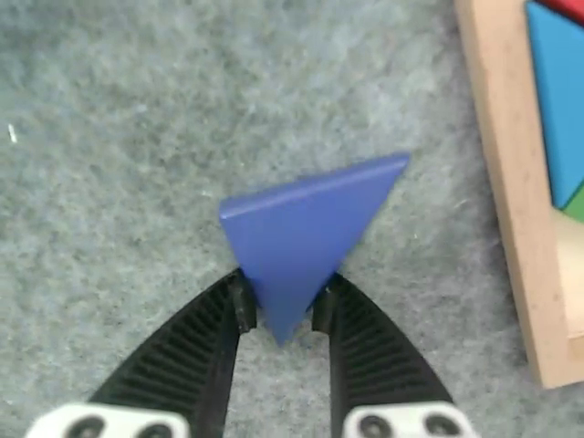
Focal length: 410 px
<question>More than 60 mm between the camera and the point at 107,134?</question>
<answer>Yes.</answer>
<question>Camera distance of the blue triangle at 307,228 (mm)? Reply in plain English.</question>
<answer>The blue triangle at 307,228 has a depth from the camera of 105 mm.</answer>
<question>Tell me the distance from the viewpoint to the point at 500,145. Report lengths in mm. Reply in plain English.</question>
<answer>From where the picture was taken, the point at 500,145 is about 97 mm away.</answer>
<question>Give me the range from the camera to the point at 93,334. Report lengths in mm. Reply in plain English.</question>
<answer>The z-distance from the camera to the point at 93,334 is 131 mm.</answer>
<question>Quick sanity check: the point at 454,25 more than 71 mm out from the camera?</question>
<answer>Yes.</answer>
<question>depth check: the point at 414,355 vs the point at 28,321, which is farther
Reply in plain English.</question>
<answer>For the point at 414,355 versus the point at 28,321, the deeper object is the point at 28,321.</answer>
<question>I want to know how far the point at 479,130 is from the camera. Report lengths in mm. Reply in plain English.</question>
<answer>The point at 479,130 has a depth from the camera of 104 mm.</answer>
